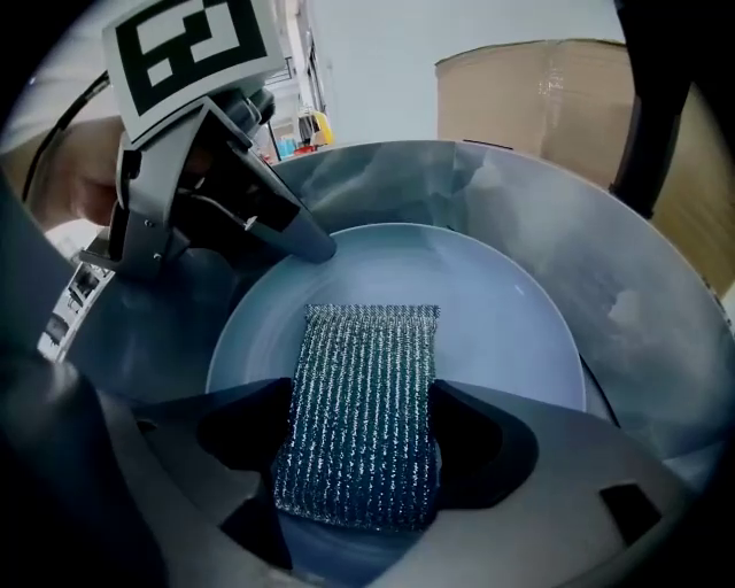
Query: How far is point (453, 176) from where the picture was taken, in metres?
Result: 0.205 metres
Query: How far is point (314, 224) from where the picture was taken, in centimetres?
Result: 11.2 centimetres
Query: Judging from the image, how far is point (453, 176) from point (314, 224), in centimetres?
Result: 22.1 centimetres
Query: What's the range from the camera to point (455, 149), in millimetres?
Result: 177 millimetres
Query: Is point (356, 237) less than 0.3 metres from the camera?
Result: yes
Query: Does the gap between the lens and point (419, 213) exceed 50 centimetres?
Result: no
